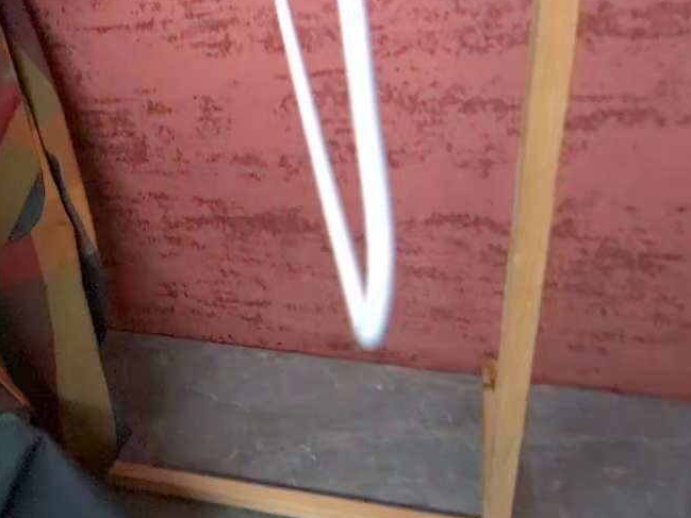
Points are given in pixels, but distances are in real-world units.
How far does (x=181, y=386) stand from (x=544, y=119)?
0.391 m

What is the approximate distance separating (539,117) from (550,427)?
0.323 m

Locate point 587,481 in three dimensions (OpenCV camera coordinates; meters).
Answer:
(0.143, 0.137, 0.552)

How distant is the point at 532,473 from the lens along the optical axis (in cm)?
55.7

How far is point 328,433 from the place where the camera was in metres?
0.577

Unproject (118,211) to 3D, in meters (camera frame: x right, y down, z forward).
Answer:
(-0.188, -0.040, 0.590)

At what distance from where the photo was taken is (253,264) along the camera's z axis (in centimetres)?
59.8

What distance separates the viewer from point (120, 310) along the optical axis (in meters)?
0.662

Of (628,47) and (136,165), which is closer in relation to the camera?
(628,47)

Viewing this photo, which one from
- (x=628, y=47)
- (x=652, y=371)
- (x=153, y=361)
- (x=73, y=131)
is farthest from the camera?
(x=153, y=361)

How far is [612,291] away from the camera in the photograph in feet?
1.832

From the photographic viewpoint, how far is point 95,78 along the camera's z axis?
0.517 m

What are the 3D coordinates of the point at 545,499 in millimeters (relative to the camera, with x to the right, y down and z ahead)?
(118, 148, 541)

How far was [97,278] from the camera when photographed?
0.511 meters

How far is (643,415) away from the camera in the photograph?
0.596m

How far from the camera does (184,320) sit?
2.144ft

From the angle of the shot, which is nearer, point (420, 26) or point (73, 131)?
point (420, 26)

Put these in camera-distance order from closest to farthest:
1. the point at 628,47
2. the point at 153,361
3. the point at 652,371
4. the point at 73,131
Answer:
the point at 628,47 → the point at 73,131 → the point at 652,371 → the point at 153,361

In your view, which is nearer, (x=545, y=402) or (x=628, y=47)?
(x=628, y=47)

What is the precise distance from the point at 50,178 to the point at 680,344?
1.401ft

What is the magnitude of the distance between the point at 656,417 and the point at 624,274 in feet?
0.354

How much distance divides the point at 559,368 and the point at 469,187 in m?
0.157

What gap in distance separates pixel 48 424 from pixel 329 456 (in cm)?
21.5
